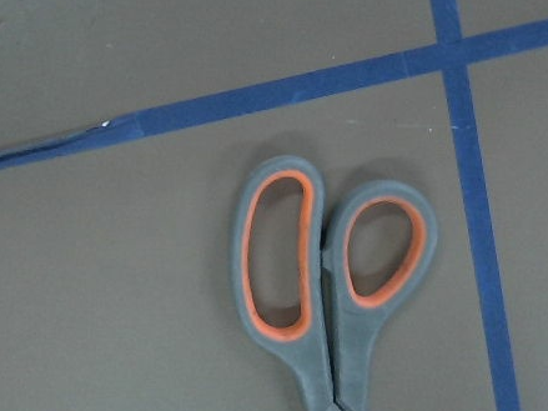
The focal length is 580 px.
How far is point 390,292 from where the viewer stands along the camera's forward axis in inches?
8.81

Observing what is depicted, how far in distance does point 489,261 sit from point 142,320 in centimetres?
13.8

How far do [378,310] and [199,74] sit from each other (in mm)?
111

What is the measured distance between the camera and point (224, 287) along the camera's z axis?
8.69 inches

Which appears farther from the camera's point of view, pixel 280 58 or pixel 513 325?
pixel 513 325

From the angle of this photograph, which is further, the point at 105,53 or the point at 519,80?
the point at 519,80

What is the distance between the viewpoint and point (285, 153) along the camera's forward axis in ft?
0.723

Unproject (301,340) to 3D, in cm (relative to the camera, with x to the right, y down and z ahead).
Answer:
(1.0, 5.1, 21.8)

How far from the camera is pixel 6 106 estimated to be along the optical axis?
0.672ft

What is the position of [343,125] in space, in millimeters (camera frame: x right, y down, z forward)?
(26, -30, 222)

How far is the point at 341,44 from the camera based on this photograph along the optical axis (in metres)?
0.220

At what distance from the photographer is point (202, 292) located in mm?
220

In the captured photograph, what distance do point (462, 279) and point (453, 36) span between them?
0.093 metres

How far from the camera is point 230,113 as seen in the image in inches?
8.50

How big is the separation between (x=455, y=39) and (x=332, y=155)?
2.48 inches

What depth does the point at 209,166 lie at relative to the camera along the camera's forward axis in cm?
21.6

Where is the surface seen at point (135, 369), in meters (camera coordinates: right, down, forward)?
(-0.053, 0.063, 0.218)

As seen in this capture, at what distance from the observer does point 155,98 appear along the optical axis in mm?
212

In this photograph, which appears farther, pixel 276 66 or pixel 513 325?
pixel 513 325

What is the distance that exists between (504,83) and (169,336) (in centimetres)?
16.1

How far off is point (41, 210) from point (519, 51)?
0.190 m
